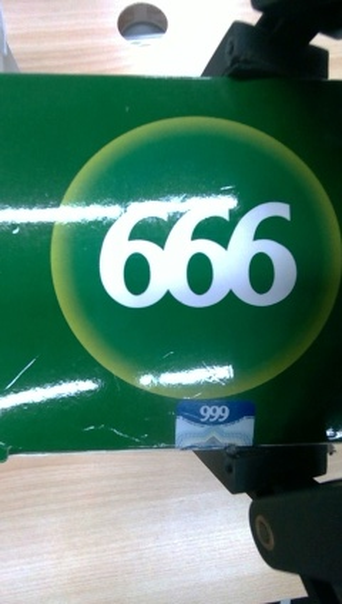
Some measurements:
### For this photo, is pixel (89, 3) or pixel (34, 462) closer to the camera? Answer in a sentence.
For pixel (89, 3) versus pixel (34, 462), closer to the camera is pixel (34, 462).

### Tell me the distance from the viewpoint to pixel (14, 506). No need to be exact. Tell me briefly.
Along the camera's viewing axis, pixel (14, 506) is 9 in out.

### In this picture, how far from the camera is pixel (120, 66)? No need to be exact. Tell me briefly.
The scene depth at pixel (120, 66) is 12 in.

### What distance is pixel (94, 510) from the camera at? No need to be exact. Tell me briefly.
Along the camera's viewing axis, pixel (94, 510) is 9 in out.

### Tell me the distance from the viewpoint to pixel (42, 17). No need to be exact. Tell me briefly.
Measured from the camera, pixel (42, 17) is 12 in away.

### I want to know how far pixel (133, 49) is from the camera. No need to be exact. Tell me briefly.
Pixel (133, 49) lies at roughly 12 in from the camera.

